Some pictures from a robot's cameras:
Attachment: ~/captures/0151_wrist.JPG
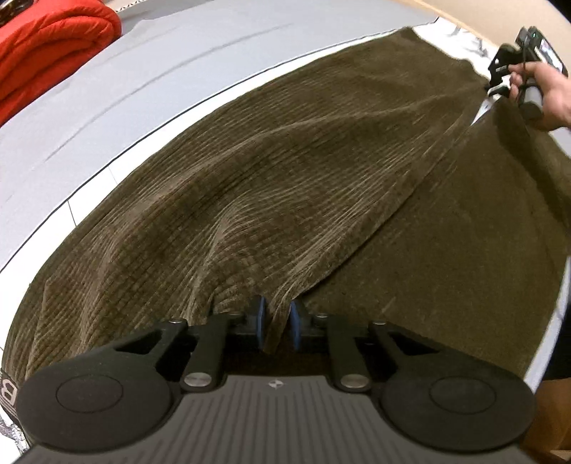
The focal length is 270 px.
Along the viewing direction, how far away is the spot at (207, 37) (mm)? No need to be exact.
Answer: 351 mm
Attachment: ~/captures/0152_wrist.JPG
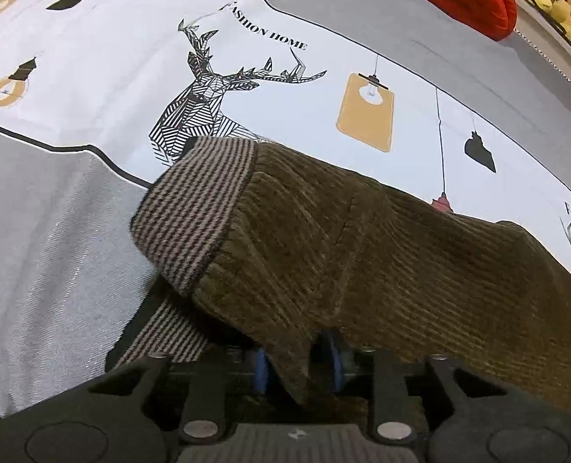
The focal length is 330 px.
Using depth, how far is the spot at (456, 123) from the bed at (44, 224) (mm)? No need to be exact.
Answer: 465 mm
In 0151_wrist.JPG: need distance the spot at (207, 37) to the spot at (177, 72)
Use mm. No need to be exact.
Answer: 118 mm
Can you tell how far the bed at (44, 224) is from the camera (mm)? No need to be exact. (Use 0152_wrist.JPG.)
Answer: 191 mm
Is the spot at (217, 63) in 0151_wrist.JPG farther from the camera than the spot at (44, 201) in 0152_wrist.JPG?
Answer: Yep
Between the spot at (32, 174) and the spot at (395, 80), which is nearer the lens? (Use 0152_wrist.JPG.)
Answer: The spot at (32, 174)
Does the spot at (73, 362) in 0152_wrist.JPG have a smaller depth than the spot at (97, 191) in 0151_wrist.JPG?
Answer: Yep
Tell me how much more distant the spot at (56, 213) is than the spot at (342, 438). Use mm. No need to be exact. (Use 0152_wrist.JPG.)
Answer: 142 mm
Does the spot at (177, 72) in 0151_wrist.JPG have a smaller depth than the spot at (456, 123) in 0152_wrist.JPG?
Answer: Yep
